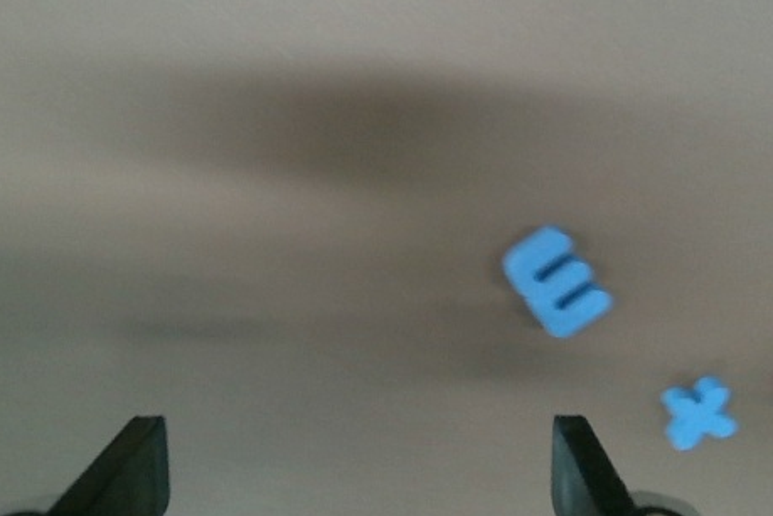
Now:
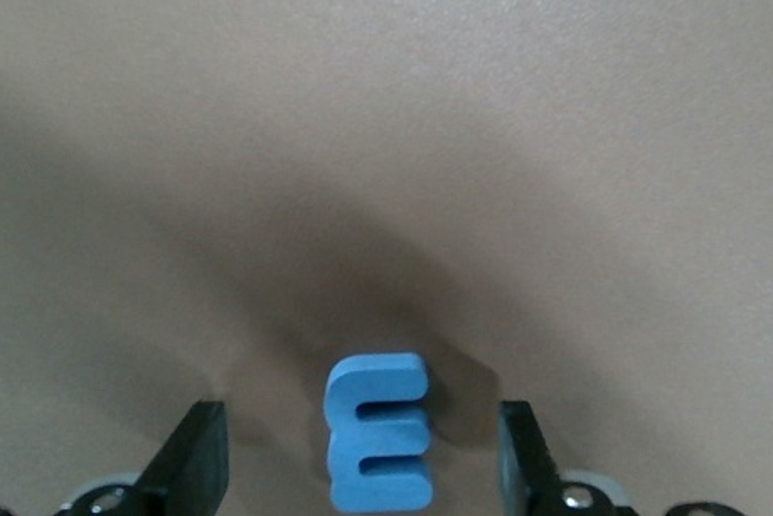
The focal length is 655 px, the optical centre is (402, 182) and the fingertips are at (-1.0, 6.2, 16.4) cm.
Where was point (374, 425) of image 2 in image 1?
[551, 280]
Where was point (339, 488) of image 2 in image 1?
[550, 324]
